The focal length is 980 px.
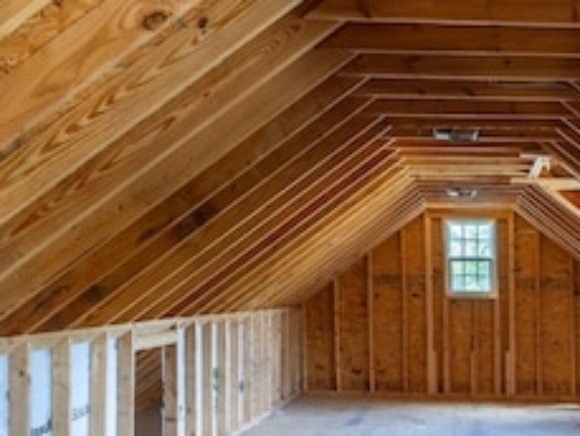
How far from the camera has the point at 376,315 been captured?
13933 mm

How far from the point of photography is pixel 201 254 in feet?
20.9

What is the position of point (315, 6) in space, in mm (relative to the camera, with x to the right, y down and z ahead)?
(109, -862, 4062)

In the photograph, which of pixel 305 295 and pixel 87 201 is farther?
pixel 305 295

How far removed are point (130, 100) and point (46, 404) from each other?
252 cm

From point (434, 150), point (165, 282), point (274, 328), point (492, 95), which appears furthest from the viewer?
point (274, 328)

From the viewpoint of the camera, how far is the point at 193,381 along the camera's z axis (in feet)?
27.2

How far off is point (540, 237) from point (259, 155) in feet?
30.3

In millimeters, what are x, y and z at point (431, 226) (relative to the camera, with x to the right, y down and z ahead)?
(2027, 132, 13798)

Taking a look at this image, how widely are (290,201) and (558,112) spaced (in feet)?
6.33

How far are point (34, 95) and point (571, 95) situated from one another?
11.0 ft

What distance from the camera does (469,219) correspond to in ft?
45.2

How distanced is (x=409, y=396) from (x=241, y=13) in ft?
34.1

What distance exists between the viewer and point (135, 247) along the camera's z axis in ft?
16.8

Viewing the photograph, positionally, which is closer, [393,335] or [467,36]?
[467,36]

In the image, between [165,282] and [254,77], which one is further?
[165,282]

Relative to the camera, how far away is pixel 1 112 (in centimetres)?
288

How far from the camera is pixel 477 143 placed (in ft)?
23.3

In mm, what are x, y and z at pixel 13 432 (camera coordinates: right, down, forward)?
(-1399, 1093, 5006)

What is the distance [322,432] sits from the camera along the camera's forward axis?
32.6 feet

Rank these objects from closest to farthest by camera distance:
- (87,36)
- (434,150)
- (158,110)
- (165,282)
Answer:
(87,36) → (158,110) → (165,282) → (434,150)

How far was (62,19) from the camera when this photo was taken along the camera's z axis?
291cm

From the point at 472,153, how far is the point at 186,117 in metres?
4.01
